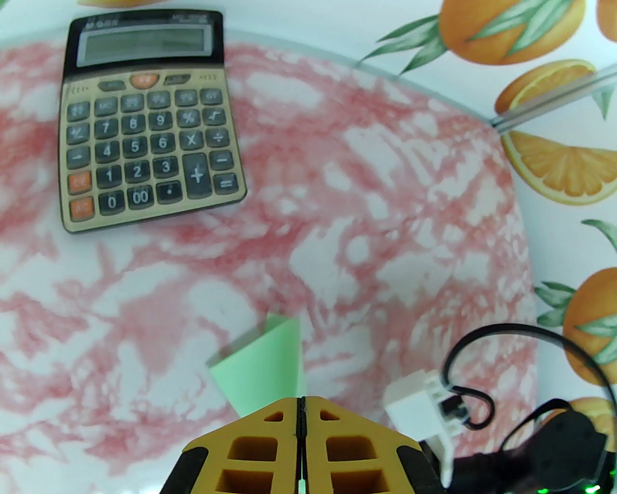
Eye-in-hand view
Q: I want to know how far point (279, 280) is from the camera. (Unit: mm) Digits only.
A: 262
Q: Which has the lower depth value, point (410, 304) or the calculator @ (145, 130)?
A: calculator @ (145, 130)
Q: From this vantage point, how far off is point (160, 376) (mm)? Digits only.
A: 202
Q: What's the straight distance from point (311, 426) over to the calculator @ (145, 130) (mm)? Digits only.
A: 219
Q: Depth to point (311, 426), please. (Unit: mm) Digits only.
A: 72
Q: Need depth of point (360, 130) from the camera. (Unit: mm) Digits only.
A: 343
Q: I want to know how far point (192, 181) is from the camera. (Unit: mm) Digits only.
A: 223
